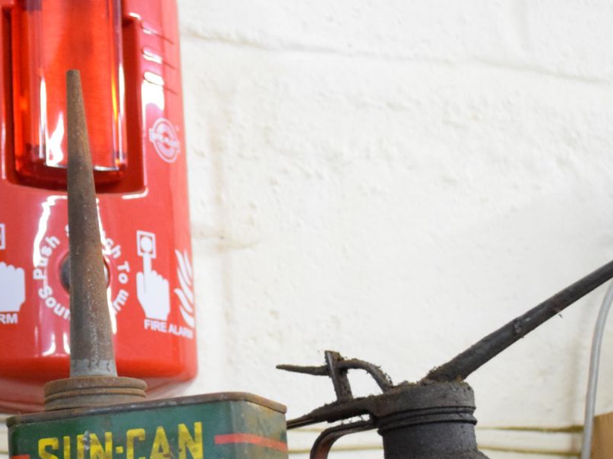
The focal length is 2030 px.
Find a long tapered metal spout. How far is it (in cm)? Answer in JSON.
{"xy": [87, 280], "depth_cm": 83.9}
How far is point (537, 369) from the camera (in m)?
1.189
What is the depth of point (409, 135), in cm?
119.5
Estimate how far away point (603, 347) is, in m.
1.209
